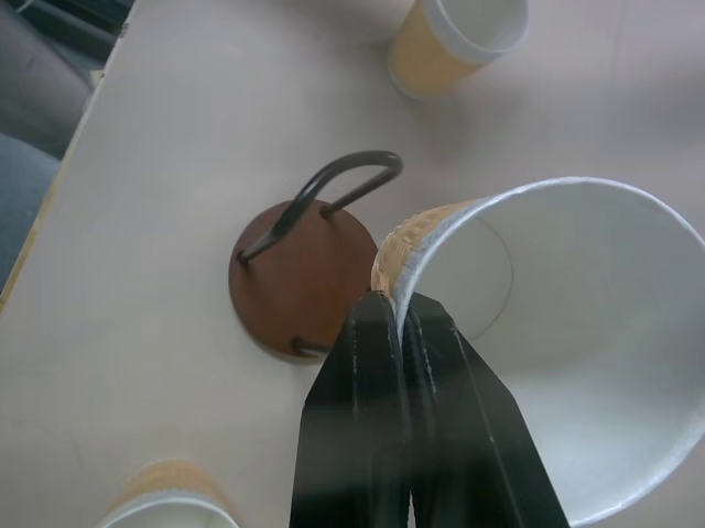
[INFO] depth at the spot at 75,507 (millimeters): 236
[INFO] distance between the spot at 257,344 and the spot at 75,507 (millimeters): 130
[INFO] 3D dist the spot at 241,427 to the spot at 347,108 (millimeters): 232
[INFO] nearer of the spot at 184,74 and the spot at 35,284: spot at 35,284
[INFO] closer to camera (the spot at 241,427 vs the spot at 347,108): spot at 241,427
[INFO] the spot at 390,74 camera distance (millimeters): 332
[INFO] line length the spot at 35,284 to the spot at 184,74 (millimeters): 158
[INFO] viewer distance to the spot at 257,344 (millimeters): 278
